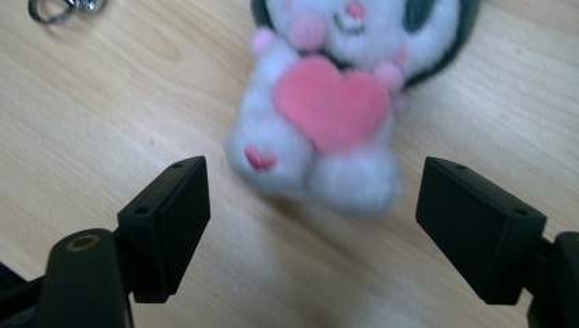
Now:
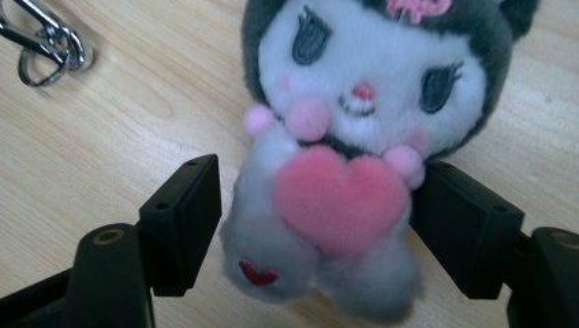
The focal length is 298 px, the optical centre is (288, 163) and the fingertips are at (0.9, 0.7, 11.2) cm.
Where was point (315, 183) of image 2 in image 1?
[312, 83]
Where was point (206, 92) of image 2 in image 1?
[211, 36]
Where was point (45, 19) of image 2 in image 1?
out of view
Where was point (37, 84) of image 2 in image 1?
[46, 21]
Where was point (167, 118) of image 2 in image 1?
[172, 60]
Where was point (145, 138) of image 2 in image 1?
[151, 79]
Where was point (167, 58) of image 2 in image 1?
[174, 3]
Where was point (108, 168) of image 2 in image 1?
[115, 107]
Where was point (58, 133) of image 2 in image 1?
[66, 73]
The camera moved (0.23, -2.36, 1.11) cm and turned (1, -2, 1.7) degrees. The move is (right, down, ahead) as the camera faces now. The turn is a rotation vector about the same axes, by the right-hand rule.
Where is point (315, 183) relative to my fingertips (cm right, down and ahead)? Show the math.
Same point in image 1: (312, 83)
Lens distortion: small
Without the rotation = (312, 83) rotated by (-1, 2, -1.7) degrees = (320, 87)
Disparity in y = 87 - 183 = -96 px
Pixels from centre = 87 - 163 = -76 px
Depth = (focal length × move down - pixels from centre × move ahead) / disparity = (298 × (-2.36) - (-76) × 1.11) / (-96) = (-703.28 - (-84.36)) / (-96) = -618.92 / (-96) = 6.4 cm
Right of the camera = (x - centre x) × depth / focal length = (315 - 288) × 6.4 / 298 = 0.6 cm
Down from the camera = (y - centre y) × depth / focal length = (183 - 163) × 6.4 / 298 = 0.4 cm
Offset = (right, down, depth) - fingertips = (0.6, 0.4, 6.4) - (0.9, 0.7, 11.2) = (-0.3, -0.3, -4.8) cm
Would the fingertips close on that exact spot? maybe
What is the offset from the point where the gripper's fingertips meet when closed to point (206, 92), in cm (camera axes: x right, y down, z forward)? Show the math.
Same point in image 1: (211, 36)
Lens distortion: small
Without the rotation = (211, 36) rotated by (-1, 2, -1.7) degrees = (219, 45)
Disparity in y = 45 - 92 = -47 px
Pixels from centre = 45 - 163 = -118 px
Depth = (focal length × move down - pixels from centre × move ahead) / disparity = (298 × (-2.36) - (-118) × 1.11) / (-47) = (-703.28 - (-130.98)) / (-47) = -572.3 / (-47) = 12.2 cm
Right of the camera = (x - centre x) × depth / focal length = (206 - 288) × 12.2 / 298 = -3.4 cm
Down from the camera = (y - centre y) × depth / focal length = (92 - 163) × 12.2 / 298 = -2.9 cm
Offset = (right, down, depth) - fingertips = (-3.4, -2.9, 12.2) - (0.9, 0.7, 11.2) = (-4.3, -3.6, 1.0) cm
Would the fingertips close on that exact spot? no
